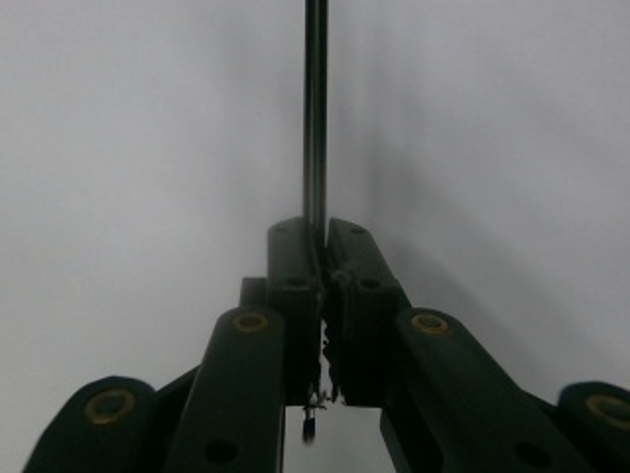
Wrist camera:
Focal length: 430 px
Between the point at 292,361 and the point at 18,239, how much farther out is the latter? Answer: 6.1 cm
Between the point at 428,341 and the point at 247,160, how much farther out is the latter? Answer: 7.7 cm
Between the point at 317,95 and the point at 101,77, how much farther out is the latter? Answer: 4.6 cm
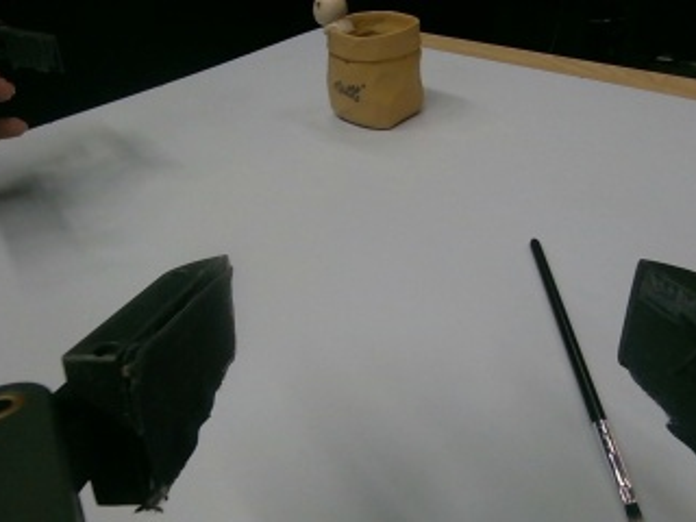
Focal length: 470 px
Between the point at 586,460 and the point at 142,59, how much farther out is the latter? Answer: 92.3 cm
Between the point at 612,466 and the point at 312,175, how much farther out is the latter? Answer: 19.4 cm
